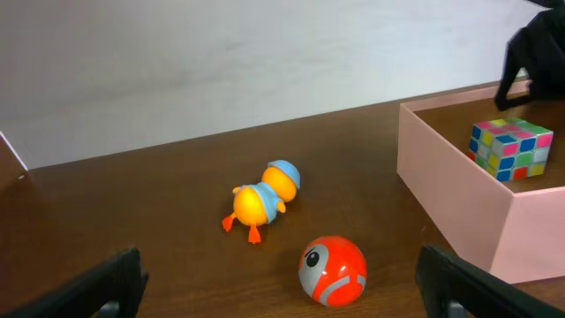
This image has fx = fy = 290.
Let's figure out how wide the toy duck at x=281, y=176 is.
0.054 m
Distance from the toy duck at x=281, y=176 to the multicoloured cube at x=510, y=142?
0.256 m
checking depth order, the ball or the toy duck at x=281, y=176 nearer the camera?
the ball
